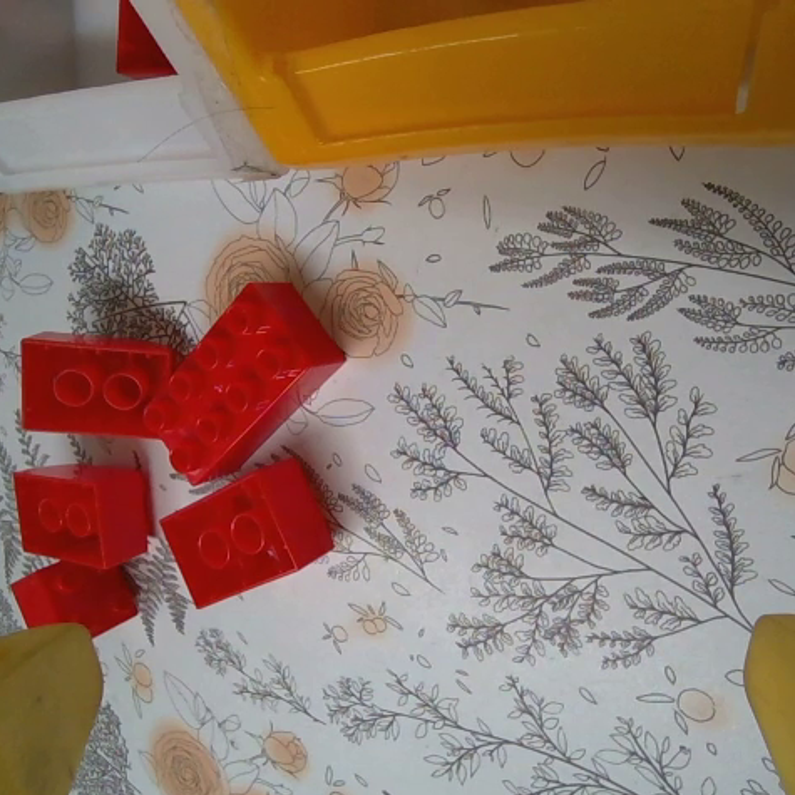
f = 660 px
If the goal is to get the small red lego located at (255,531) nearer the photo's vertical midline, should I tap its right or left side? Left
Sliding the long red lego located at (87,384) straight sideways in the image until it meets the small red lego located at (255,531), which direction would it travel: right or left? Right
